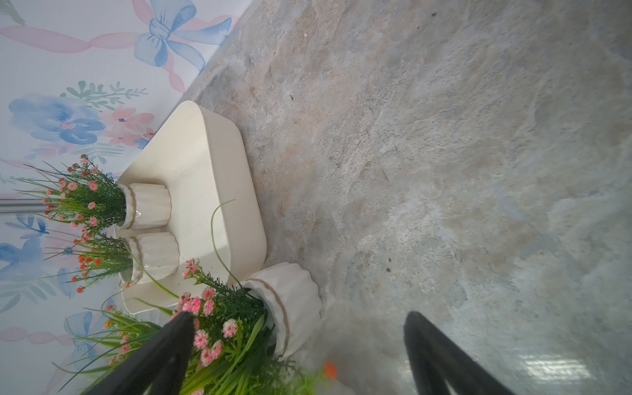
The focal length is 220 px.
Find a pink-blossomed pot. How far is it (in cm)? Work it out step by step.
Position in the image: (148, 198)
Opposite edges: (143, 183), (143, 228)
Size in the image = 228 - 183 = 45 px
Physical size ≈ 8.7 cm
Depth = focal length · physical size / size in the image = 220 · 8.7 / 45 = 42.5 cm
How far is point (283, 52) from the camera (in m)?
0.328
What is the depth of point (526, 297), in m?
0.183
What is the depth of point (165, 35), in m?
0.385
